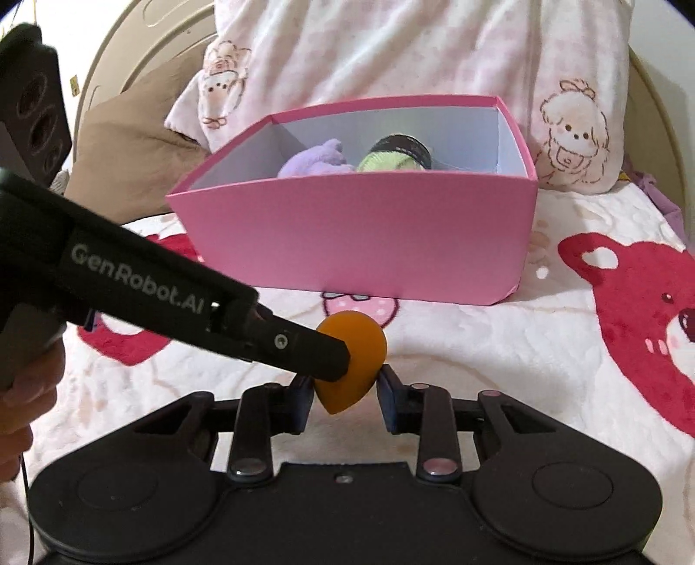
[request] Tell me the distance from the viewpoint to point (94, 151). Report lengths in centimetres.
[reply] 54.5 centimetres
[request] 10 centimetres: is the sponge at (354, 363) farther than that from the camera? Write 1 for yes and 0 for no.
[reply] 1
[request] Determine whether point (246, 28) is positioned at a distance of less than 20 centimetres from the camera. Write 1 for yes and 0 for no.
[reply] 0
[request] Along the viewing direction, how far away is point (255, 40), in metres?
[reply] 0.351 metres
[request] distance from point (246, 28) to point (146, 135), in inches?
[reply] 10.9 inches
